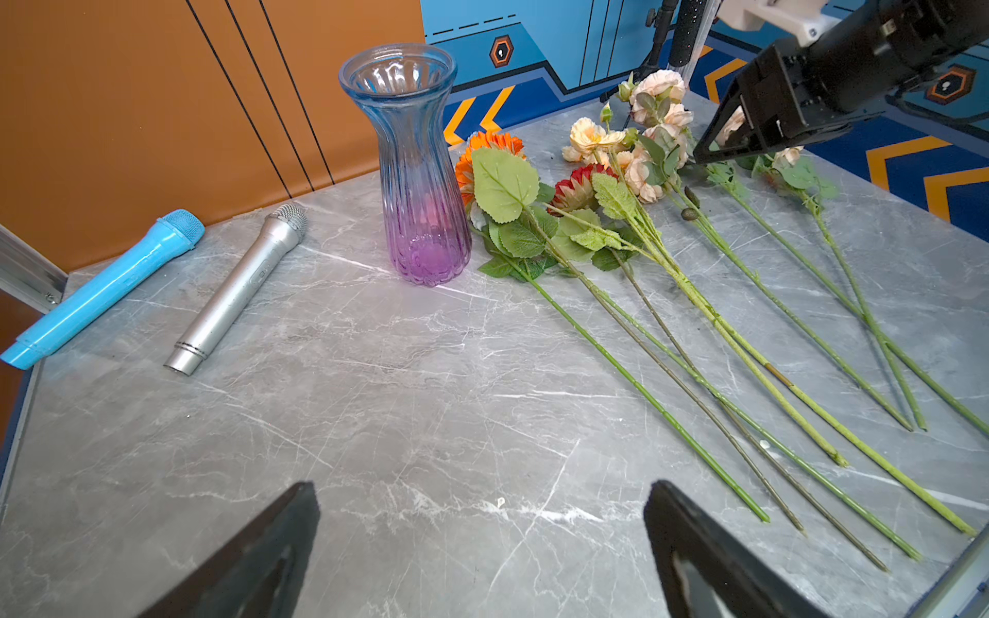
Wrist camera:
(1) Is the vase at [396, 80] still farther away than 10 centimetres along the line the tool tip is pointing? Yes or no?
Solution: Yes
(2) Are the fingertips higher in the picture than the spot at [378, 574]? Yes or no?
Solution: Yes
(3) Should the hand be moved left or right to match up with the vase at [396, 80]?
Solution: Left
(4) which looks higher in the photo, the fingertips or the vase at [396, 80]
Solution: The vase at [396, 80]
